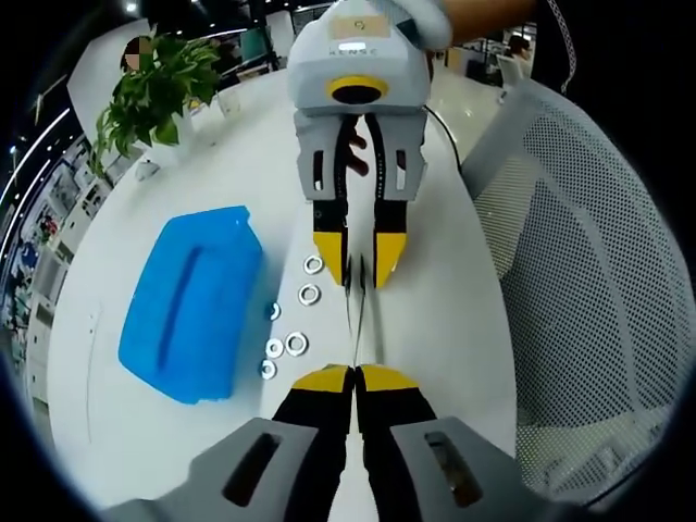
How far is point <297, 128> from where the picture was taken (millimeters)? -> Depth: 129 mm.
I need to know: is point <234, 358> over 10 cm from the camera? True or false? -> True
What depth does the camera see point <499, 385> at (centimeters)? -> Roughly 12.9 cm.
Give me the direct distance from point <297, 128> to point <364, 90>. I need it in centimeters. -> About 6.7 cm, straight-line.
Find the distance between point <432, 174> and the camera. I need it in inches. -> 10.3 in or so.
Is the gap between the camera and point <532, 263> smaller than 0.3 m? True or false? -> True
